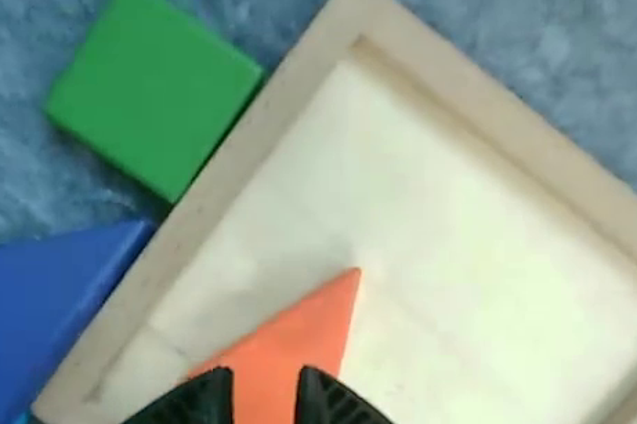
open gripper how much for the green square?
A) 6.3cm B) 3.5cm
B) 3.5cm
Depth estimate for the orange triangle at (292,339), please.
A) 8.8cm B) 14.2cm C) 5.5cm D) 22.8cm
B) 14.2cm
